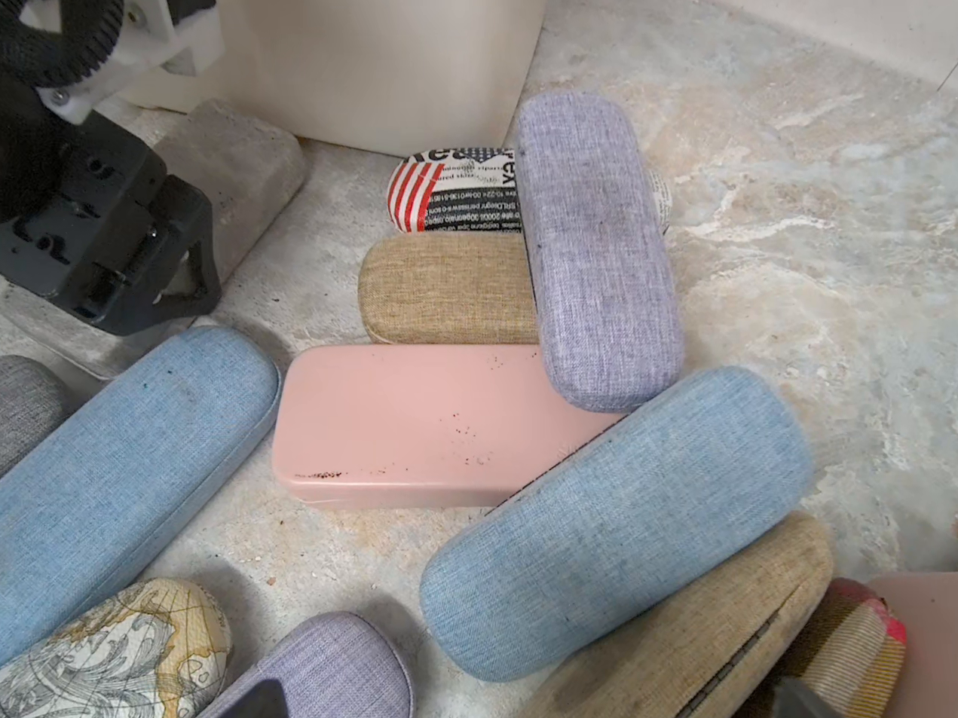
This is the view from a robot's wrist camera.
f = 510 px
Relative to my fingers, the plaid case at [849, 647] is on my right.
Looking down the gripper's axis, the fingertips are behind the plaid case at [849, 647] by 6 cm.
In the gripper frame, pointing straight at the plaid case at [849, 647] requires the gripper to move down.
